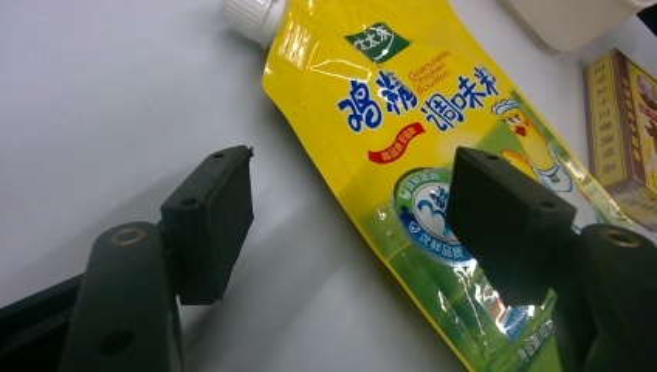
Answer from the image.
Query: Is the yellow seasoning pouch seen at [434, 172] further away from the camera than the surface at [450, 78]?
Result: no
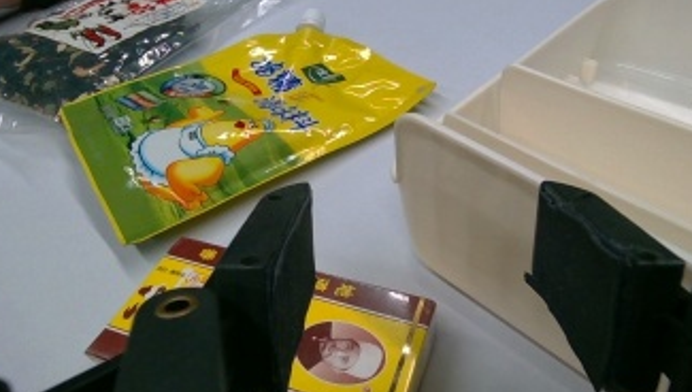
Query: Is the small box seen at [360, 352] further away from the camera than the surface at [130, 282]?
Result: no
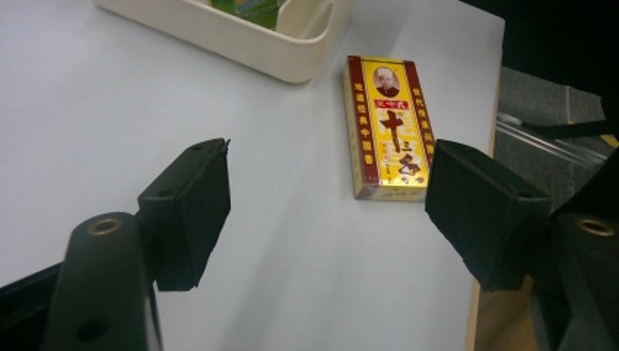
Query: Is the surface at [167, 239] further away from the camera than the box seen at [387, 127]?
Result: no
